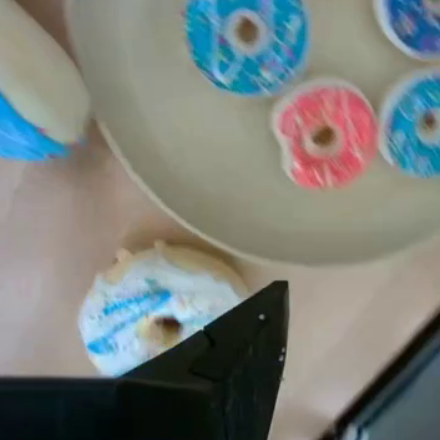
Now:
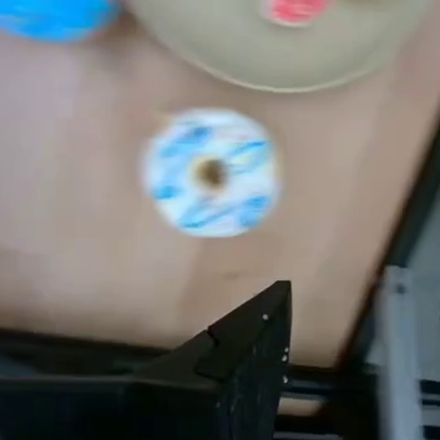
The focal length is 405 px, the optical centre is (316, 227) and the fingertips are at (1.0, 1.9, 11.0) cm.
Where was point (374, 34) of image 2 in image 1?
[419, 217]
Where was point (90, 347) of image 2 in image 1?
out of view
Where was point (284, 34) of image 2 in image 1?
[300, 195]
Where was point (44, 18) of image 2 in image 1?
out of view
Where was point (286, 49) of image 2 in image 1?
[296, 212]
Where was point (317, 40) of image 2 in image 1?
[338, 212]
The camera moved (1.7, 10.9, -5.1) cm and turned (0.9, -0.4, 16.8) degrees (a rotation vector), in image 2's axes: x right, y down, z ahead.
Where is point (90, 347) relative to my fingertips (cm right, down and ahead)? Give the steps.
Same point in image 1: out of view, so can't triangulate
Estimated depth ≈ 28.4 cm
Right of the camera ≈ -16.0 cm
Down from the camera ≈ 8.5 cm
Offset = (right, down, depth) − fingertips = (-16.0, 8.5, 28.4) − (1.0, 1.9, 11.0) = (-17.0, 6.6, 17.4) cm
Between the fingers? no
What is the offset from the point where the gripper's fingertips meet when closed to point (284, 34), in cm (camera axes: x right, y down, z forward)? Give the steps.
Same point in image 1: (300, 195)
Lens distortion: small
With the camera's turn undone = (300, 195) rotated by (-0.9, 0.4, -16.8) degrees = (295, 207)
Disparity in y = 207 − 34 = 173 px
Pixels from centre = 207 − 227 = -20 px
Depth = (focal length × move down − pixels from centre × move ahead) / disparity = (405 × 10.9 − (-20) × (-5.1)) / 173 = (4414.5 − 102) / 173 = 4312.5 / 173 = 24.9 cm
Right of the camera = (x − centre x) × depth / focal length = (284 − 316) × 24.9 / 405 = -2.0 cm
Down from the camera = (y − centre y) × depth / focal length = (34 − 227) × 24.9 / 405 = -11.9 cm
Offset = (right, down, depth) − fingertips = (-2.0, -11.9, 24.9) − (1.0, 1.9, 11.0) = (-3.0, -13.8, 13.9) cm
Between the fingers? no
